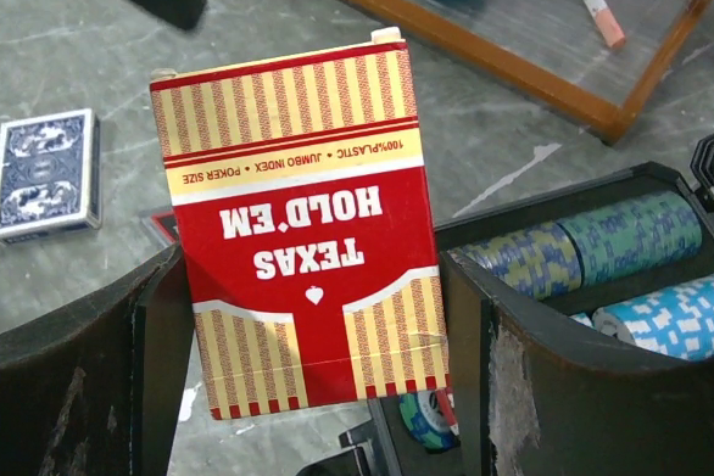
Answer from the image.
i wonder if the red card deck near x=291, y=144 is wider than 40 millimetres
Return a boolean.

True

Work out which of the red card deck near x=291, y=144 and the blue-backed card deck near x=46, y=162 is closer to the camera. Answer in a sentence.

Between the red card deck near x=291, y=144 and the blue-backed card deck near x=46, y=162, the lens is nearest to the red card deck.

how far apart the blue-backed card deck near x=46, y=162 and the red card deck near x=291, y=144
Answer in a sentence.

The direct distance between the blue-backed card deck near x=46, y=162 and the red card deck near x=291, y=144 works out to 295 millimetres.

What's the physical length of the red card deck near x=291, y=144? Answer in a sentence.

The physical length of the red card deck near x=291, y=144 comes to roughly 89 millimetres.

